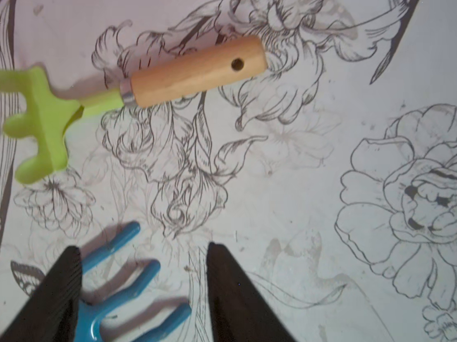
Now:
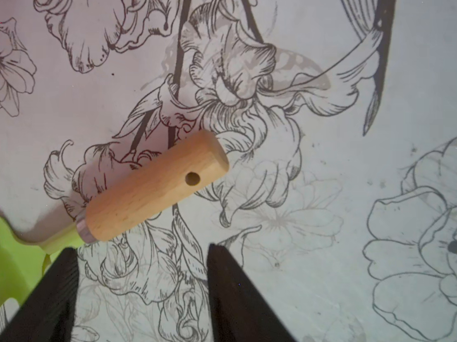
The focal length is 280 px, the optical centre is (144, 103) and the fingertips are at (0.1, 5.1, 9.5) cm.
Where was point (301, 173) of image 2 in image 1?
[313, 101]
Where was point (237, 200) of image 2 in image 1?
[255, 110]
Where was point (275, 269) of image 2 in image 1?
[267, 176]
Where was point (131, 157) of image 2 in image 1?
[179, 51]
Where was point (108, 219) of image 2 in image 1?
[153, 82]
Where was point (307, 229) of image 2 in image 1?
[303, 149]
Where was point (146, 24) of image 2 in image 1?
out of view
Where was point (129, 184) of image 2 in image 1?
[178, 61]
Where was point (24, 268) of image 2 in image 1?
[46, 124]
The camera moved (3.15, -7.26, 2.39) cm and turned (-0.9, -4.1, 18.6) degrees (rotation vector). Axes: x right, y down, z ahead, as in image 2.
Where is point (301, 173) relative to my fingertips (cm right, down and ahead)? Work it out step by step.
Same point in image 1: (313, 101)
Lens distortion: small
Without the rotation = (313, 101) rotated by (0.9, 4.1, -18.6) degrees = (331, 37)
Parallax in y = 37 - 173 = -136 px
Pixels from centre = 37 - 103 = -66 px
Depth = (focal length × move down - pixels from centre × move ahead) / parallax = (280 × (-7.26) - (-66) × 2.39) / (-136) = (-2032.8 - (-157.74)) / (-136) = -1875.06 / (-136) = 13.8 cm
Right of the camera ≈ 7.8 cm
Down from the camera ≈ 3.2 cm
From the fingertips = (right, down, depth) - fingertips = (7.8, 3.2, 13.8) - (0.1, 5.1, 9.5) = (7.7, -1.9, 4.3) cm
Between the fingers? no
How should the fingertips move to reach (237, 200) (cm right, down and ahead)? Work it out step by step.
Same point in image 1: (255, 110)
Lens distortion: small
Without the rotation = (255, 110) rotated by (0.9, 4.1, -18.6) degrees = (274, 66)
Parallax in y = 66 - 200 = -134 px
Pixels from centre = 66 - 103 = -37 px
Depth = (focal length × move down - pixels from centre × move ahead) / parallax = (280 × (-7.26) - (-37) × 2.39) / (-134) = (-2032.8 - (-88.43)) / (-134) = -1944.37 / (-134) = 14.5 cm
Right of the camera ≈ 4.8 cm
Down from the camera ≈ 4.7 cm
From the fingertips = (right, down, depth) - fingertips = (4.8, 4.7, 14.5) - (0.1, 5.1, 9.5) = (4.7, -0.4, 5.0) cm
Between the fingers? no
